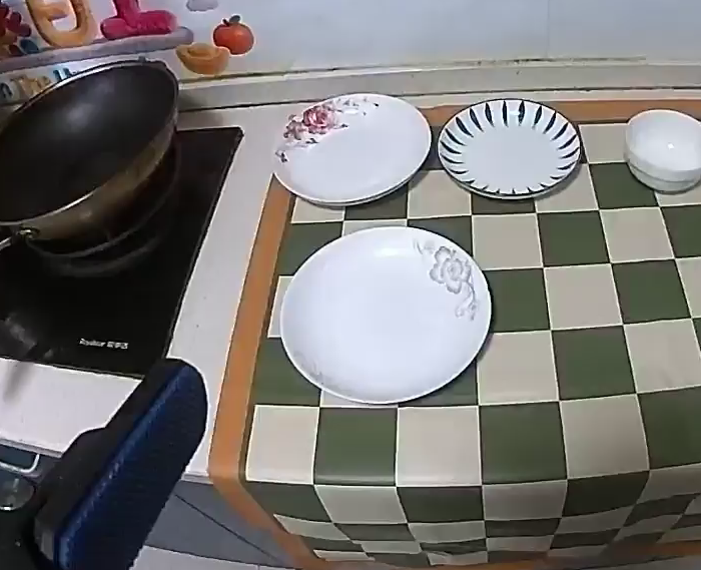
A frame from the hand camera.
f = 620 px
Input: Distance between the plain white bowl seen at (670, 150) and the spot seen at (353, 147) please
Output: The distance is about 40.6 cm.
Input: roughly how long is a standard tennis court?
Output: about 24 metres
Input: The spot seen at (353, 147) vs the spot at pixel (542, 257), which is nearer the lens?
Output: The spot at pixel (542, 257) is closer to the camera.
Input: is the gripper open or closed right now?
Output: can't tell, only one finger is in view
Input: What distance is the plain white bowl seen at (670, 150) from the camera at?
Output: Estimated at 64.0 cm.
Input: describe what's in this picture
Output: A kitchen counter with a wok on a black cooktop at left and several plates and a white bowl on a green-and-cream checkered cloth, with a blue-padded gripper finger at the lower left.
